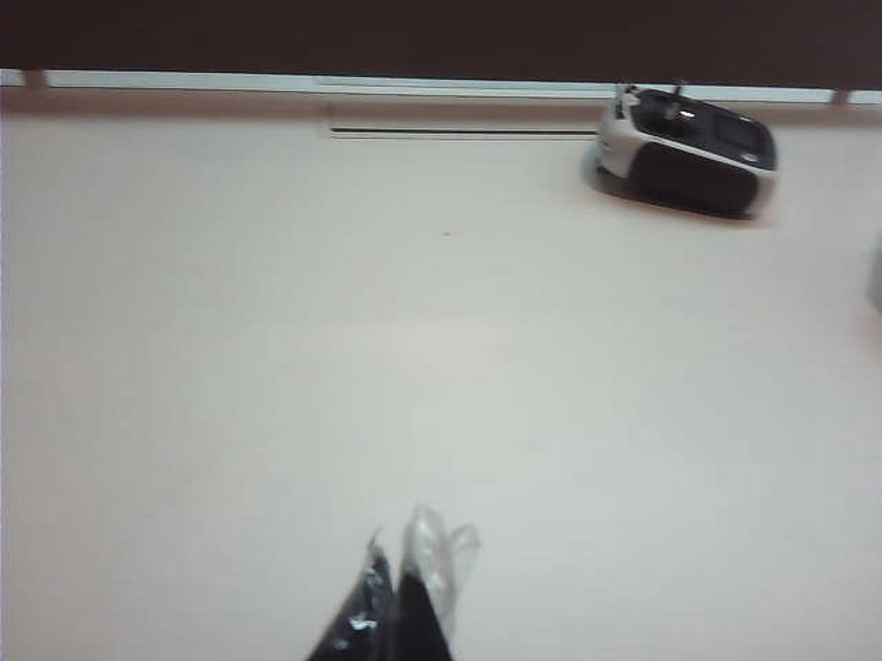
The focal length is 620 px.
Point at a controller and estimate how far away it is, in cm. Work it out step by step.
Location: (684, 149)
Opposite edges: (600, 122), (776, 170)
Apparent span = sqrt((776 - 600)^2 + (170 - 122)^2) = 182 px
Real span ≈ 14.7 cm
Distance from the camera = focal length * real span / apparent span = 620 * 14.7 / 182 = 50.1 cm
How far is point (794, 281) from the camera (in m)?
0.44
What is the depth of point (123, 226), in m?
0.44
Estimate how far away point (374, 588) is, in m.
0.23
